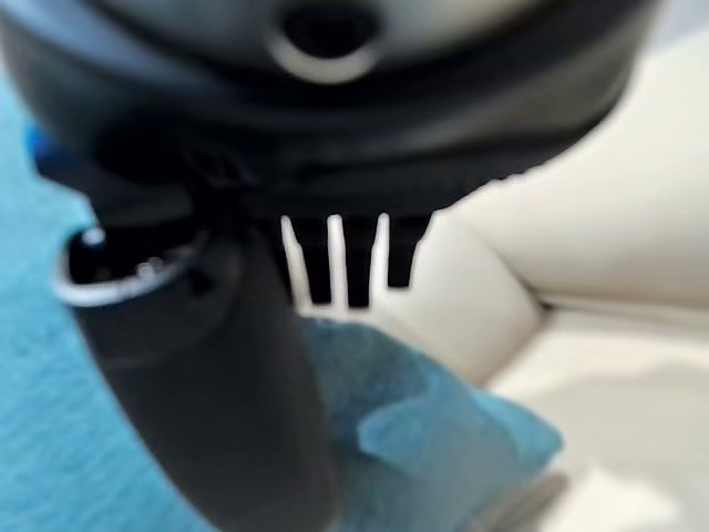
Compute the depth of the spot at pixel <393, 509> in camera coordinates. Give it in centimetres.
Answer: 11.9 centimetres.
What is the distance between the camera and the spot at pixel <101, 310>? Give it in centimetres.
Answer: 5.6 centimetres.
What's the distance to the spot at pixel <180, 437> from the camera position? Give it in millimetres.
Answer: 71 millimetres.
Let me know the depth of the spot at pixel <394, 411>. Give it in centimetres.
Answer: 11.9 centimetres.
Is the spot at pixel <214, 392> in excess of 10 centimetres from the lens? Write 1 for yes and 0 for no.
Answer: 0
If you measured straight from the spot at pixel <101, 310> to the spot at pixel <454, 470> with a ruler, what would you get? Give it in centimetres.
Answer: 13.3 centimetres.
